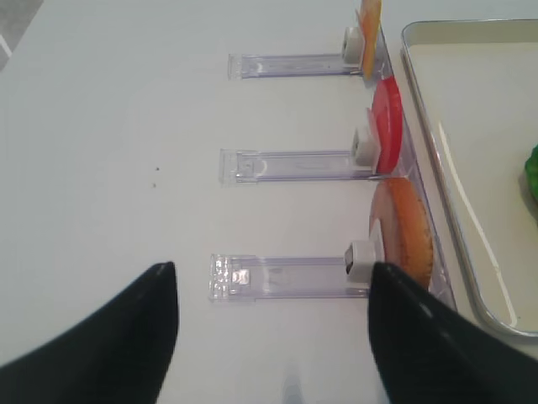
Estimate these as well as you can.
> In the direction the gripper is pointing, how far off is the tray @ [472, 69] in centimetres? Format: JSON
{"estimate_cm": 37.4}
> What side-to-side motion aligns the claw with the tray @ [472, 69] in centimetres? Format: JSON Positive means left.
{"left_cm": -22.9}
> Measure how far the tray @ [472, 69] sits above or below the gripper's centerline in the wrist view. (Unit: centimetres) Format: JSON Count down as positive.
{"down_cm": -1.9}
